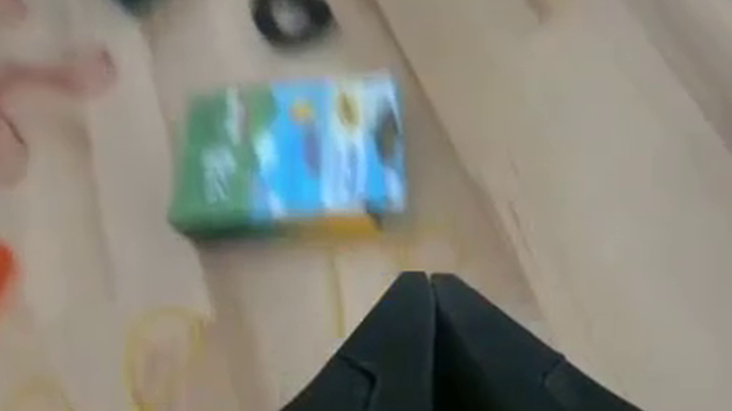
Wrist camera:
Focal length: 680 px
1. Which is at less depth: the spot at pixel x=716, y=297 or the spot at pixel x=434, y=190?
Going with the spot at pixel x=716, y=297.
2. depth from camera for the spot at pixel x=13, y=19
Round it.
That's 45 cm.
3. Tell me if the spot at pixel x=637, y=307 is nearer to the camera than 20 cm.
No.
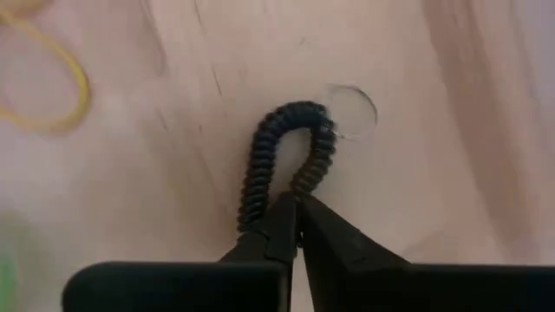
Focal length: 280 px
4. depth from camera for the spot at pixel x=62, y=81
Round it.
That's 9 cm.
5. Tell me if the spot at pixel x=220, y=202 is nearer to the camera than 6 cm.
No.
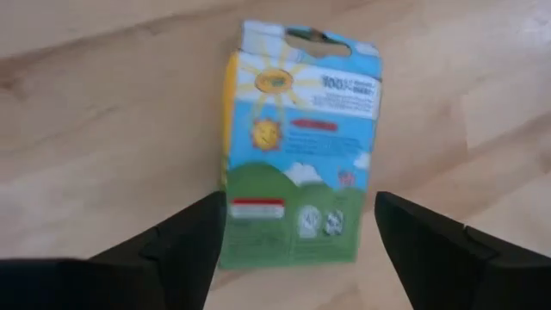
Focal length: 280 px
6. depth from camera for the spot at pixel x=280, y=74
Round it.
That's 12 cm.
7. Tell me if the spot at pixel x=147, y=69 is nearer to the camera than 7 cm.
No.
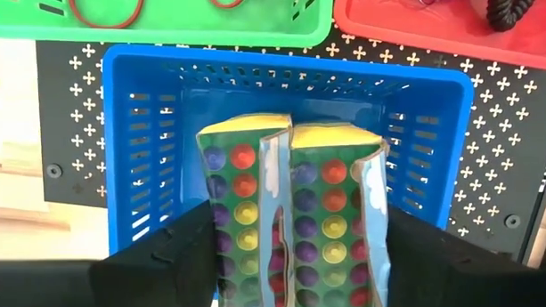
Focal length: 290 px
8. depth from camera for the spot at pixel x=410, y=104
Round it.
That's 15 cm.
9. Tell me if the spot at pixel x=50, y=164 is nearer to the camera than 10 cm.
No.
